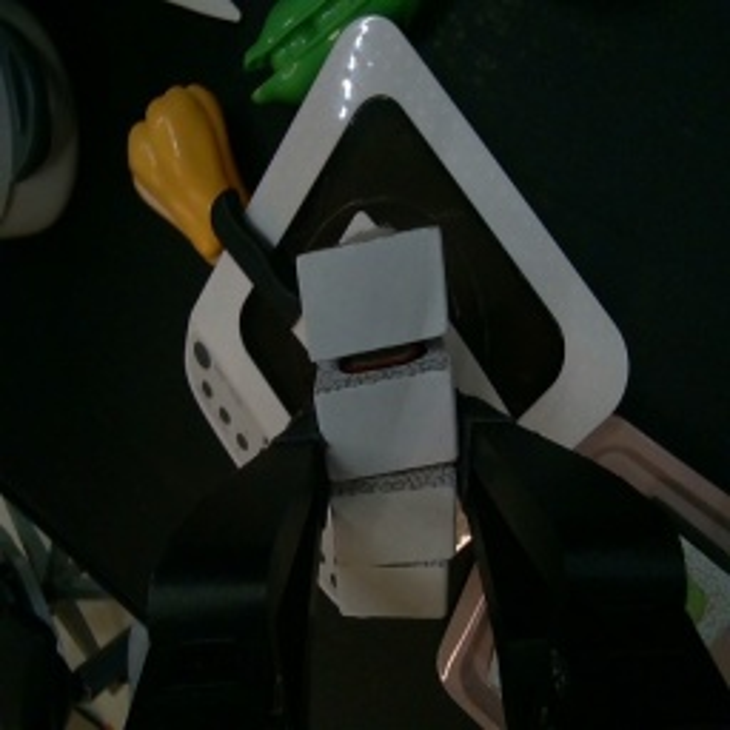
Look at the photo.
Where in the image can you see the stove?
Answer:
(543, 346)
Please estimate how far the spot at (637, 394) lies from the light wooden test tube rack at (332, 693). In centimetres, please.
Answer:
Light wooden test tube rack not found
